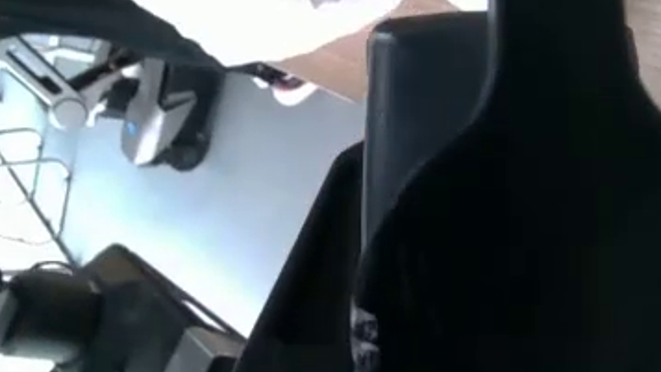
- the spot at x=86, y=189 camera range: 309.1 cm
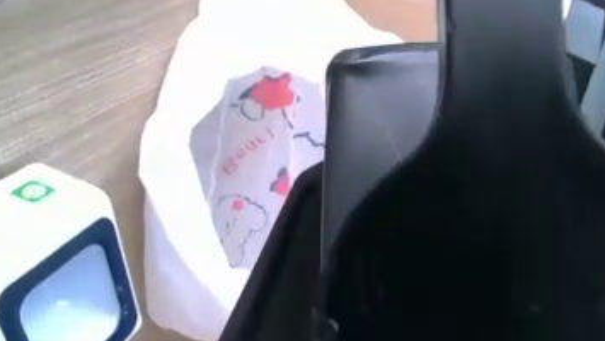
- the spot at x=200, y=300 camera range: 48.5 cm
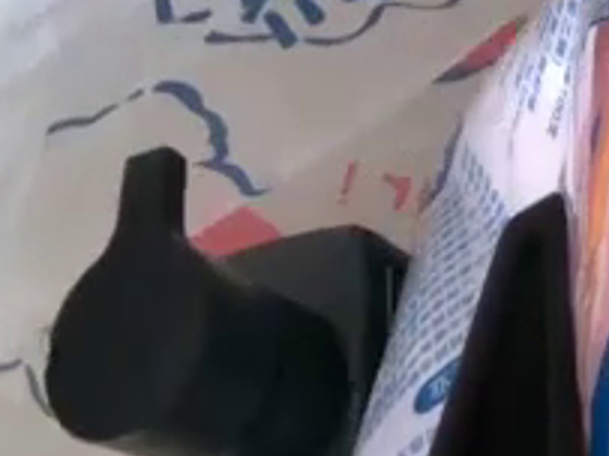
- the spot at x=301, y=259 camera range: 15.7 cm
